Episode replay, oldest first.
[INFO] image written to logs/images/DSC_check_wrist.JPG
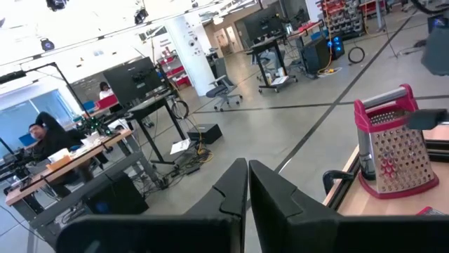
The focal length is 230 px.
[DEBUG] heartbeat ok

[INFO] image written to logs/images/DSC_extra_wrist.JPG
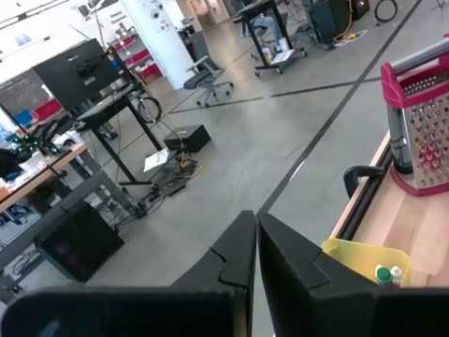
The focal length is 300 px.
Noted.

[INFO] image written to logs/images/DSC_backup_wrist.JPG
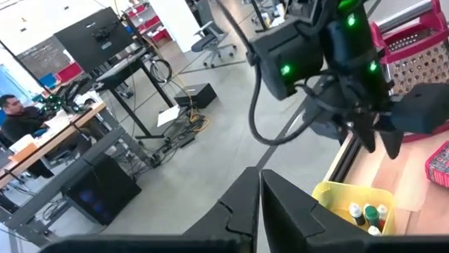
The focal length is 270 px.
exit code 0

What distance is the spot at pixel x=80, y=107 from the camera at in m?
2.80 m.

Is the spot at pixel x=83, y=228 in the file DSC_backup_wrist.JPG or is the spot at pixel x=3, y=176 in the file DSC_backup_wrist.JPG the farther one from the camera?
The spot at pixel x=83, y=228 in the file DSC_backup_wrist.JPG.

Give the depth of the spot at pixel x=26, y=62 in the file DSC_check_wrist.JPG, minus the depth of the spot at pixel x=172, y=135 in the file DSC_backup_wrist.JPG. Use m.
0.70 m.

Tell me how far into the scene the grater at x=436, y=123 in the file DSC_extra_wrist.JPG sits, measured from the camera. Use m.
0.48 m.

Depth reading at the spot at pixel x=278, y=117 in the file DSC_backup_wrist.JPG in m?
2.46 m.

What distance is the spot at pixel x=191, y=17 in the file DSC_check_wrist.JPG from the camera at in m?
5.30 m.

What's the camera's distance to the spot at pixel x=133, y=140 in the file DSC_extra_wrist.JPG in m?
4.81 m.

